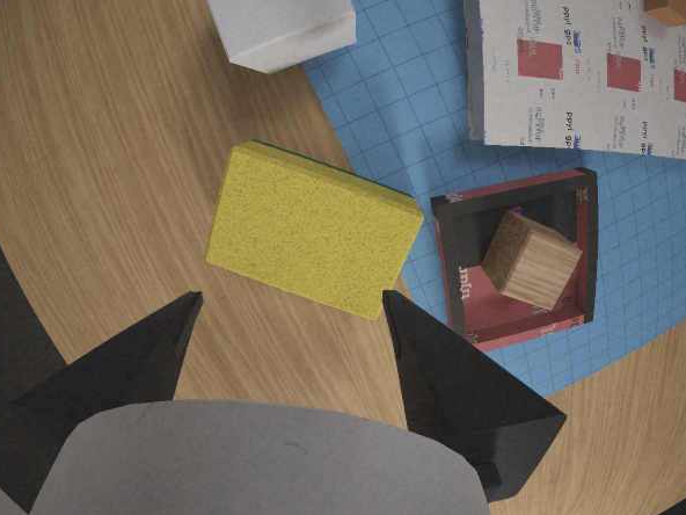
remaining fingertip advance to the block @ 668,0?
3.1 cm
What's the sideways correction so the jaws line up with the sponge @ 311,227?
right: 0.6 cm
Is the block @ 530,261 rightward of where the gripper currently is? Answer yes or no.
yes
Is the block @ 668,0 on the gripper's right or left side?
right
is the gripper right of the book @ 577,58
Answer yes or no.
no
